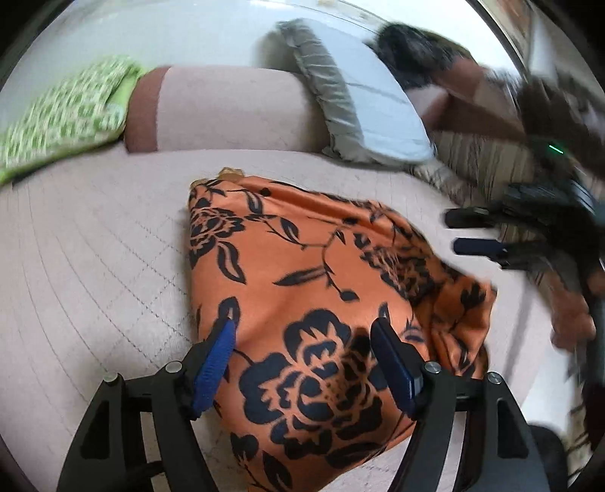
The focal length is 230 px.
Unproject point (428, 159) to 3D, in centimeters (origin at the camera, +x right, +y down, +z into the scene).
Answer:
(39.7, -31.2, 60.0)

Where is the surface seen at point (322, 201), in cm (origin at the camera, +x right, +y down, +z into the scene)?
(2.0, -5.4, 21.4)

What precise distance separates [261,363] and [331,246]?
10.5cm

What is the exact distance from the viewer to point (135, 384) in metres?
0.06

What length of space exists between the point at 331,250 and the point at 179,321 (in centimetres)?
13.7

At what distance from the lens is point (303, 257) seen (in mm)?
162

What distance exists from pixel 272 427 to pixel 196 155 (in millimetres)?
496

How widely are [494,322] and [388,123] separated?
0.51m

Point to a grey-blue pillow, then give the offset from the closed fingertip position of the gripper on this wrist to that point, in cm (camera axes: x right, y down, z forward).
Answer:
(362,98), offset (14.7, -41.9, 31.4)

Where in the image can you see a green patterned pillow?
(64, 117)

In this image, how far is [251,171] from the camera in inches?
15.67

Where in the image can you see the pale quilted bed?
[94,265]

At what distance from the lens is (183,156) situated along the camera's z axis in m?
0.41

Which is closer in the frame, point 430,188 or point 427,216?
point 427,216

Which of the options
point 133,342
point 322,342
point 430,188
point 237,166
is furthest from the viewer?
point 430,188

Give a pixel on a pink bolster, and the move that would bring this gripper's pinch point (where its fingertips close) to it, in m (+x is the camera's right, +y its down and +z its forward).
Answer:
(226, 110), offset (-0.174, -0.383, 0.310)

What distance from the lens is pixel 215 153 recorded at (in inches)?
17.42

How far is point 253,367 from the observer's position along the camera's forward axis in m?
0.10

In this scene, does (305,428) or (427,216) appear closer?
(305,428)

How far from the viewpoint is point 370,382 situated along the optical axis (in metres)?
0.10

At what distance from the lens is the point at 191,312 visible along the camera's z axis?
17.9 centimetres
